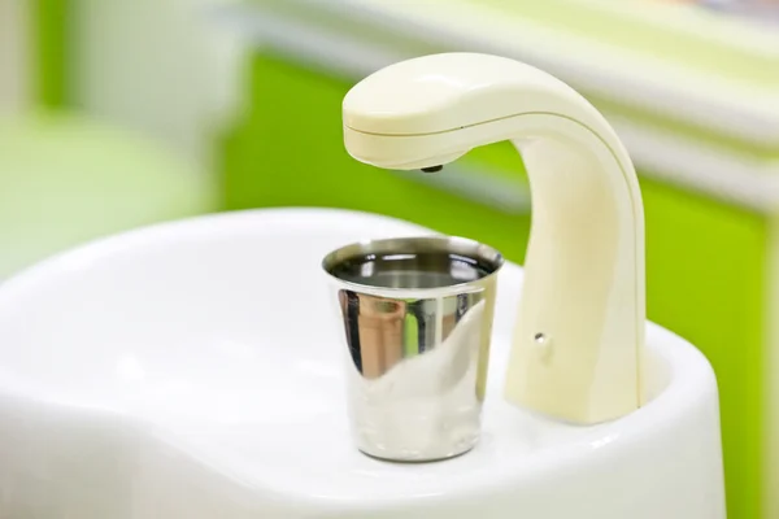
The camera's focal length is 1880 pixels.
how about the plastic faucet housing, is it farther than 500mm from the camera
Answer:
Yes.
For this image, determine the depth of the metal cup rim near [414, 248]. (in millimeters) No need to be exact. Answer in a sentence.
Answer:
That's 786mm.
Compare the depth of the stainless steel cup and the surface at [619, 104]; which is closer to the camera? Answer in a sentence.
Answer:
The stainless steel cup is the nearer one.
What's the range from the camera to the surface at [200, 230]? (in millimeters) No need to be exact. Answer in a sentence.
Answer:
It's 901mm away.
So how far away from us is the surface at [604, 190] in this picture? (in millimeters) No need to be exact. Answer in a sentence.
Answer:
I'd say 744mm.
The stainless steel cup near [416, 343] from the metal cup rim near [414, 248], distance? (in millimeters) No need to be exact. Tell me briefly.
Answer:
Straight line: 65mm.
